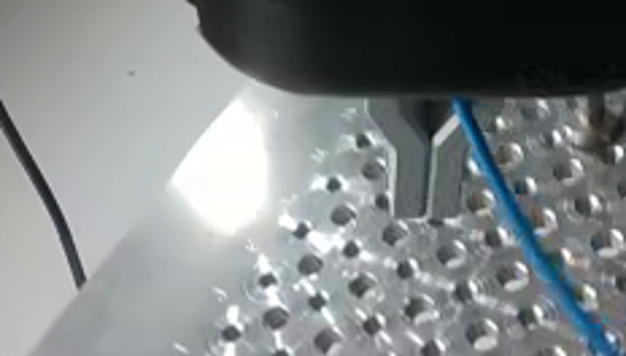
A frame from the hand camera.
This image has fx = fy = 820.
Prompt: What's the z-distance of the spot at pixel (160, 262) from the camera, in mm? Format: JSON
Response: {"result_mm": 280}

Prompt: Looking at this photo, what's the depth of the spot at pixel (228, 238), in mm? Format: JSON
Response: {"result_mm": 276}

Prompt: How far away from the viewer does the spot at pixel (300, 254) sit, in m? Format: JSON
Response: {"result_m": 0.263}

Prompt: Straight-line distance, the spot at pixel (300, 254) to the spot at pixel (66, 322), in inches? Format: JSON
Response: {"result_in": 3.2}

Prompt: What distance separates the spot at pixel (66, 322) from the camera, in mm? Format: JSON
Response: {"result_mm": 277}

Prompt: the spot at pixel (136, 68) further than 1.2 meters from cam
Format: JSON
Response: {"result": true}

